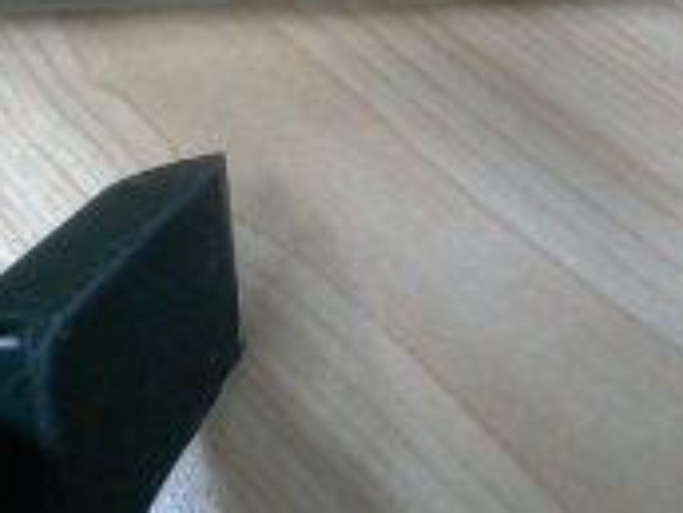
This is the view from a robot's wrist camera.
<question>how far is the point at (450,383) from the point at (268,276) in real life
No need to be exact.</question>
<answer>Around 26 mm.</answer>
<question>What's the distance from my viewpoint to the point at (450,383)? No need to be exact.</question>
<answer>Its depth is about 100 mm.</answer>
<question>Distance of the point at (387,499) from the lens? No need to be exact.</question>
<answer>I'd estimate 96 mm.</answer>
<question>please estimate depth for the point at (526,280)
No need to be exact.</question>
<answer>I'd say 103 mm.</answer>
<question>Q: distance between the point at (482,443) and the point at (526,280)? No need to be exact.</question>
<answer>Looks like 20 mm.</answer>
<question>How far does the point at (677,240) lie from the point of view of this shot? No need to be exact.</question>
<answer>About 101 mm from the camera.</answer>
